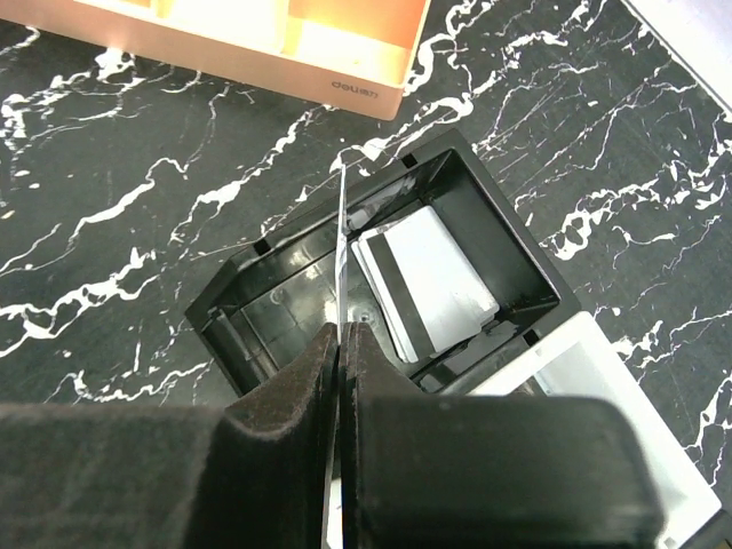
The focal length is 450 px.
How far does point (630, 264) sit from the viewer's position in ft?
1.08

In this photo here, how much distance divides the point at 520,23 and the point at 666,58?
0.13 meters

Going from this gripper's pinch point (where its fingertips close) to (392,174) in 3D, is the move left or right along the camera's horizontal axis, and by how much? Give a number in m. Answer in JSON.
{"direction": "right", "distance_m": 0.022}

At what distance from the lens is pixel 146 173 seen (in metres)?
0.30

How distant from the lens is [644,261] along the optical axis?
1.087 feet

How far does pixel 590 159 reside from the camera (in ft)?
1.12

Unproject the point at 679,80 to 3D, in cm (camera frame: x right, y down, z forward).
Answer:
(25.6, -16.2, 36.3)

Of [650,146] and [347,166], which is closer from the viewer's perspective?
[347,166]

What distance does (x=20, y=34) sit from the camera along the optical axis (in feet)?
1.00

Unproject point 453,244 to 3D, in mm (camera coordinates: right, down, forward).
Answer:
(58, -23, 302)

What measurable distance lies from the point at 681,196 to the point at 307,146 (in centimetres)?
28.8

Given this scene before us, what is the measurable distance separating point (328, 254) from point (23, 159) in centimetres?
20.9

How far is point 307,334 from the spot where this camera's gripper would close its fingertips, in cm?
14.5

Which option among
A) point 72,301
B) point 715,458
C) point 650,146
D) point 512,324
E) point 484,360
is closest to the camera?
point 484,360

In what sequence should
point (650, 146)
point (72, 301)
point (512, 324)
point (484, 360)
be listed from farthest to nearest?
point (650, 146) > point (72, 301) > point (512, 324) > point (484, 360)

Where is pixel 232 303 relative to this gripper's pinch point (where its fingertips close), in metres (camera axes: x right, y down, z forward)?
(-0.069, -0.002, 0.110)

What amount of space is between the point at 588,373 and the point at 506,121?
0.639 feet

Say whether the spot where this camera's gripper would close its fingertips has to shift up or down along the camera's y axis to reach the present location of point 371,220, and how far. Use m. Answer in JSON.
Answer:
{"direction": "up", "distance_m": 0.054}

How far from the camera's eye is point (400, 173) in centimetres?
23.5

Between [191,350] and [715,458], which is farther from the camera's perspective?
[715,458]

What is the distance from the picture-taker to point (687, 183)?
34.7 cm

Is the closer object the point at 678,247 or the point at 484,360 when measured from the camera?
the point at 484,360

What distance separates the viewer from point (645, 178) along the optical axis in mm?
344

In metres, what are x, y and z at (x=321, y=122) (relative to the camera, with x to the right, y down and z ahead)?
(-0.032, -0.111, 0.320)

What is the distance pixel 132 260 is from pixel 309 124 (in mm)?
151

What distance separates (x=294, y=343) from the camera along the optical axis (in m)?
0.29

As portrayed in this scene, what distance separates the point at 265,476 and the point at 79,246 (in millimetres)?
295
